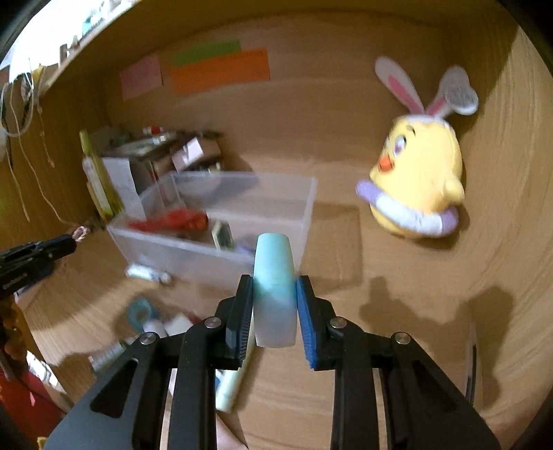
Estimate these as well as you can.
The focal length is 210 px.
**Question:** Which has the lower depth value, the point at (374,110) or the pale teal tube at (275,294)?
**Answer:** the pale teal tube at (275,294)

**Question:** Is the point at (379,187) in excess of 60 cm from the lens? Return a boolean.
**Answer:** false

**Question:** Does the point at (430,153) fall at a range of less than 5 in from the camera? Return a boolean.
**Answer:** false

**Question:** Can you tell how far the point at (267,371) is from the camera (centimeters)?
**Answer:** 16.3 cm

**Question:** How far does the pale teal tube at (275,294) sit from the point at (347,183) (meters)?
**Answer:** 0.339 m

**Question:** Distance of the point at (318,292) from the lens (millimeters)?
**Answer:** 229 mm

